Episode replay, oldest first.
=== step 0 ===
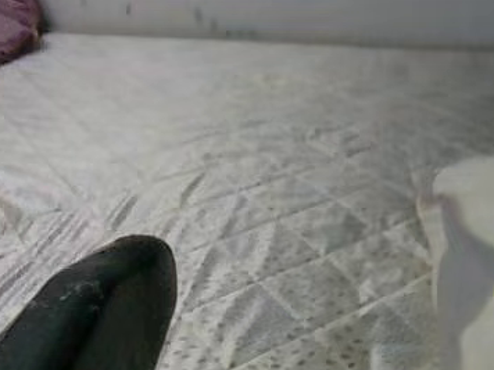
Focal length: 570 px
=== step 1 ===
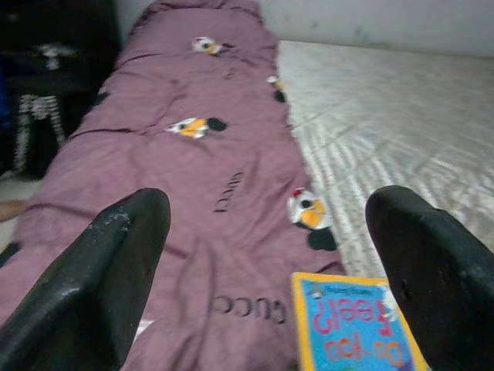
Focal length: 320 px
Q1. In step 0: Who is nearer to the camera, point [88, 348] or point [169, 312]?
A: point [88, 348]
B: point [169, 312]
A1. A: point [88, 348]

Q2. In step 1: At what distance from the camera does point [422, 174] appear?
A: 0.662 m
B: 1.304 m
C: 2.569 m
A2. A: 0.662 m

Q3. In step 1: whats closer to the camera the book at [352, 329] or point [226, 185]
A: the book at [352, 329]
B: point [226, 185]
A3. A: the book at [352, 329]

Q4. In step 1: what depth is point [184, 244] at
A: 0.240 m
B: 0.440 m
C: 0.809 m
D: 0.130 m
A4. B: 0.440 m

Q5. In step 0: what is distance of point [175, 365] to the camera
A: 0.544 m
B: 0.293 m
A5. A: 0.544 m

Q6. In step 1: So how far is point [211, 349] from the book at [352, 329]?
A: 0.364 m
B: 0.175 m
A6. B: 0.175 m

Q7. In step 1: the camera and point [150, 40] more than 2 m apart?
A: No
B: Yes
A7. A: No

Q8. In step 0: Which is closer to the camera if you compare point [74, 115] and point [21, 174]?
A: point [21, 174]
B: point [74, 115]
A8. A: point [21, 174]

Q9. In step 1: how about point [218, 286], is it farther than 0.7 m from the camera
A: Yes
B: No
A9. B: No

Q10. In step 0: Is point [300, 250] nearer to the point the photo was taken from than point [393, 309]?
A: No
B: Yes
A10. A: No

